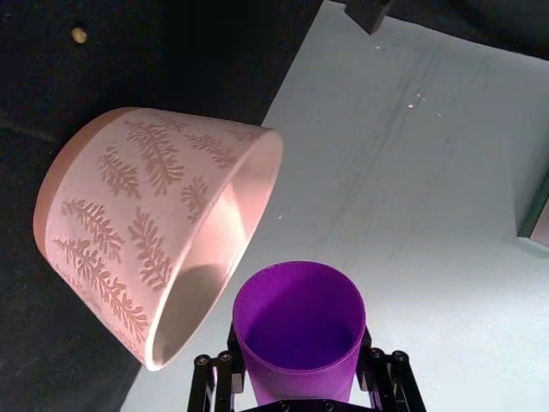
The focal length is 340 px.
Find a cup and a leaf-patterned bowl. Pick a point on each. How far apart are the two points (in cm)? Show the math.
Cup: at (298, 330), depth ≈ 16.4 cm
Leaf-patterned bowl: at (111, 197), depth ≈ 13.0 cm
Offset in the image plane ≈ 9.8 cm
Depth offset = 16.4 − 13.0 = 3.4 cm
Straight-line distance = √(offset in the image plane² + depth offset²) = √(9.8² + 3.4²) = 10.4 cm
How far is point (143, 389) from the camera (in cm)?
72.1
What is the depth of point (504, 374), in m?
0.641
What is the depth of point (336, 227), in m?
0.692
